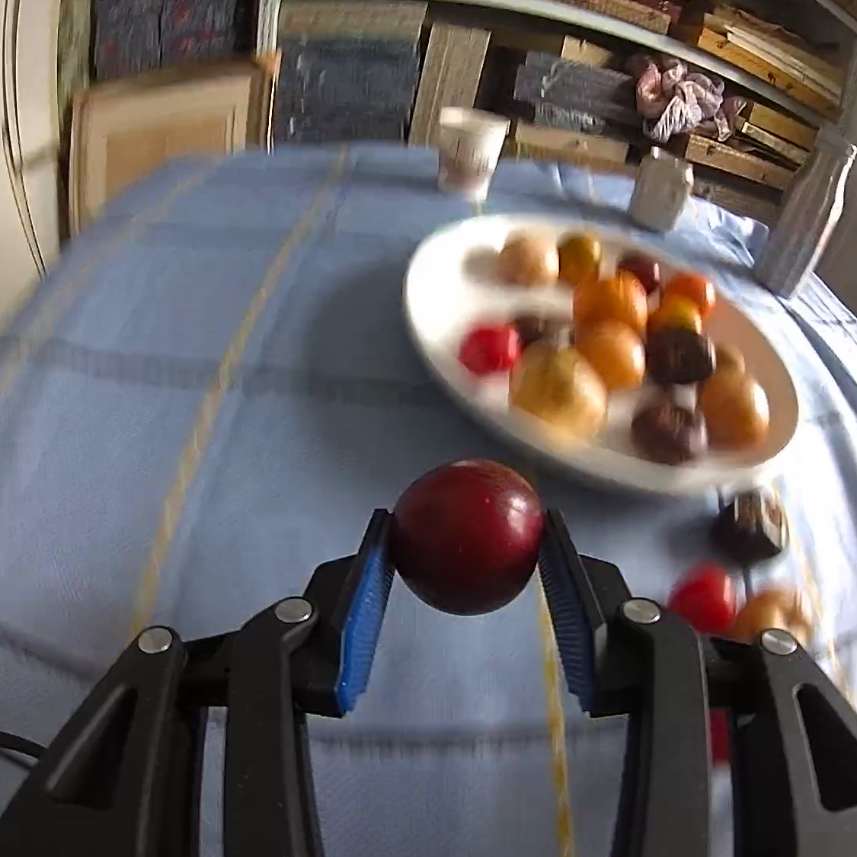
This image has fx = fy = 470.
depth at the dark brown fruit	18.6 centimeters
the blue counter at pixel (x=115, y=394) distance from the dark red plum at pixel (x=469, y=538)	21.6 centimeters
the dark red plum width across	3.6 centimeters
